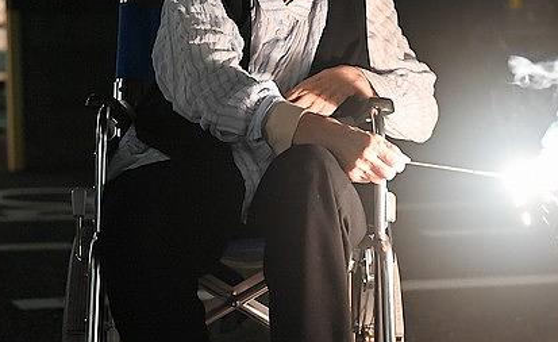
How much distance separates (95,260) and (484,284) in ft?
10.2

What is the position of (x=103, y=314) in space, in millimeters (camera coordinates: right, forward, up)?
(-398, 2958, -325)

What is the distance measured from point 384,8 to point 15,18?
24.0 feet

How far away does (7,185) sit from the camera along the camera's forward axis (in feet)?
30.3

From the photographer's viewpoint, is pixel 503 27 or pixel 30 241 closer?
pixel 30 241

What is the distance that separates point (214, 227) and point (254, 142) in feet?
0.74

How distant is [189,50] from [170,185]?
31 cm

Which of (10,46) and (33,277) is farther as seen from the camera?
(10,46)

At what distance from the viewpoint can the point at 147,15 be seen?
3.38 metres

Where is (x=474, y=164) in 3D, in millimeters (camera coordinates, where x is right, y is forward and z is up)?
(1538, 10382, 54)

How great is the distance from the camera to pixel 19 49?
10.2 meters

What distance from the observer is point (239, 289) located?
3.11m

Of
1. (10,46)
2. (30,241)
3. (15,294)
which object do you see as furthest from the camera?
(10,46)

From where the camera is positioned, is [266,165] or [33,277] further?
[33,277]

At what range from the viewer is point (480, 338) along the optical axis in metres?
4.60

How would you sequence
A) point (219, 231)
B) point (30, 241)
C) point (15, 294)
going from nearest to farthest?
point (219, 231) < point (15, 294) < point (30, 241)

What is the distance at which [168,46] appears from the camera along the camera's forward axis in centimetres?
302

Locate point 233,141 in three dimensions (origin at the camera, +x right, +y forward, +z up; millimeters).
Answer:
(-103, 2939, 67)

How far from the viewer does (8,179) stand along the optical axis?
967 cm

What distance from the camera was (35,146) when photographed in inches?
401

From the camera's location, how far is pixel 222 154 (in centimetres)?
302

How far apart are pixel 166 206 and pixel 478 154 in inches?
304

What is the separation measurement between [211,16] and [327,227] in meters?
0.63
